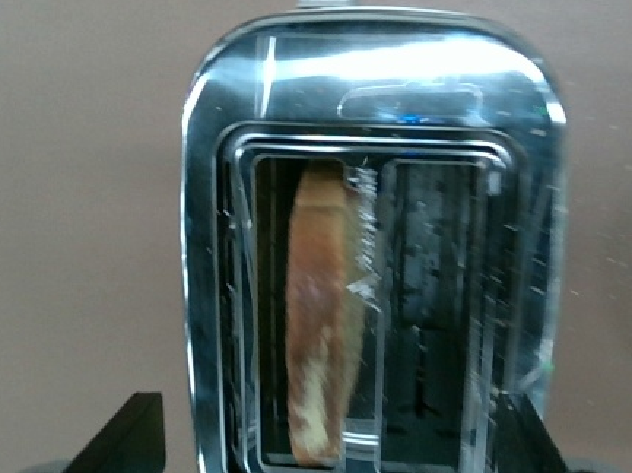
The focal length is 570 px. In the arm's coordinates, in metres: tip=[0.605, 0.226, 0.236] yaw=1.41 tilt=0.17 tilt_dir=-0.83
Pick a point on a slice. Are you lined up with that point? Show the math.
Slice: pixel (320, 316)
Spot straight below the gripper: (343, 366)
Gap right in the image ≈ -0.007 m
Gap up in the image ≈ 0.018 m
Image right, in the arm's axes = (cos(yaw), sin(yaw)) = (cos(1.41), sin(1.41)) = (0.160, 0.987)
Image up, in the arm's axes = (-sin(yaw), cos(yaw)) = (-0.987, 0.160)
Move = gap right * image right + gap up * image up = -0.007 * (0.160, 0.987) + 0.018 * (-0.987, 0.160) = (-0.019, -0.004) m
Target = tip + move = (0.605, 0.226) + (-0.019, -0.004) = (0.586, 0.222) m
Length of the move = sqrt((-0.019)^2 + (-0.004)^2) = 0.019 m
Lined up (within 0.02 m)? 0.019 < 0.02, so yes
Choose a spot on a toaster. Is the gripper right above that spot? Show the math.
Toaster: pixel (378, 62)
Spot straight below the gripper: (343, 366)
Gap right in the image ≈ 0.010 m
Gap up in the image ≈ 0.097 m
Image right, in the arm's axes = (cos(yaw), sin(yaw)) = (cos(1.41), sin(1.41)) = (0.160, 0.987)
Image up, in the arm's axes = (-sin(yaw), cos(yaw)) = (-0.987, 0.160)
Move = gap right * image right + gap up * image up = 0.010 * (0.160, 0.987) + 0.097 * (-0.987, 0.160) = (-0.094, 0.025) m
Target = tip + move = (0.605, 0.226) + (-0.094, 0.025) = (0.511, 0.251) m
Length of the move = sqrt((-0.094)^2 + 0.025^2) = 0.097 m
Lined up (within 0.02 m)? 0.097 >= 0.02, so no
